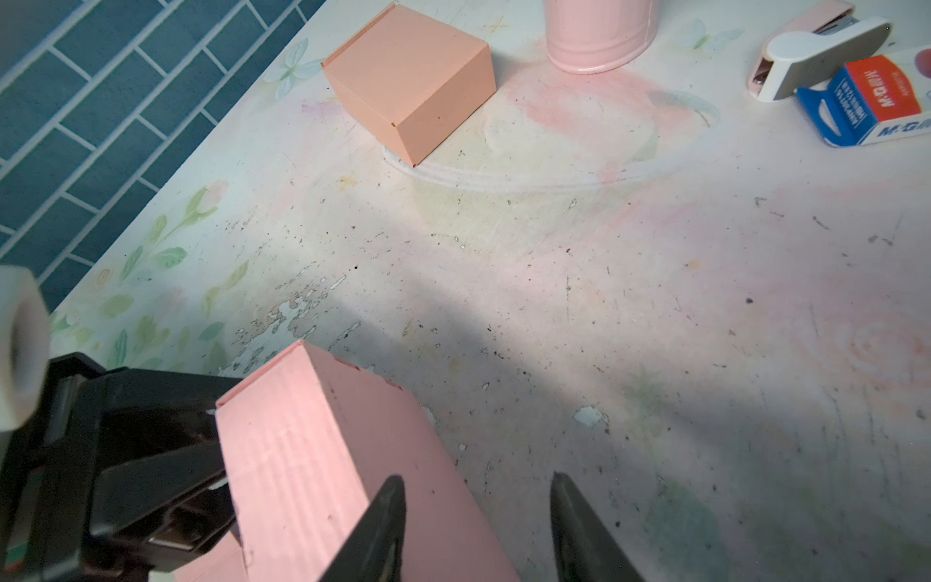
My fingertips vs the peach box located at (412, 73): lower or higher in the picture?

Lower.

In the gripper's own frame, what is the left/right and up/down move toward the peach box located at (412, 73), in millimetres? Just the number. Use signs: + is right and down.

(-49, -126)

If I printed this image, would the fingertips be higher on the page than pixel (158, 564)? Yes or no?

Yes.

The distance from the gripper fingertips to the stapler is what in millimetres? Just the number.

310

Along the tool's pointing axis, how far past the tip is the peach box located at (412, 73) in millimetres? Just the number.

278

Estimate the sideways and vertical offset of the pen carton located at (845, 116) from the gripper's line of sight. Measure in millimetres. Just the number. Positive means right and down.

(229, -94)

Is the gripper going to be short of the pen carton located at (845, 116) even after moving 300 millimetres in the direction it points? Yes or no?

No.

